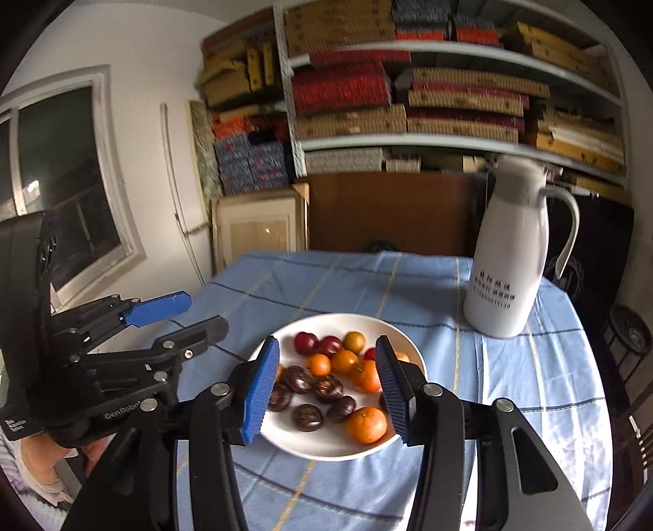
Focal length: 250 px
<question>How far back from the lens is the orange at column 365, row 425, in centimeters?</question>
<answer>24.1 cm</answer>
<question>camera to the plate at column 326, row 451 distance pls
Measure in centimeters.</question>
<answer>24.2 cm</answer>
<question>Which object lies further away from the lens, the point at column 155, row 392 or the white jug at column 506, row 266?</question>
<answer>The white jug at column 506, row 266</answer>
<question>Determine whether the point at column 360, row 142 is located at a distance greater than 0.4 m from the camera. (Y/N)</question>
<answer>Y</answer>
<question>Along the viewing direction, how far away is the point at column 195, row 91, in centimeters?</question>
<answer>110.0 cm</answer>
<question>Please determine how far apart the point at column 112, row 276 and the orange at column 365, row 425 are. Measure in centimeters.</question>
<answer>134.6 cm</answer>
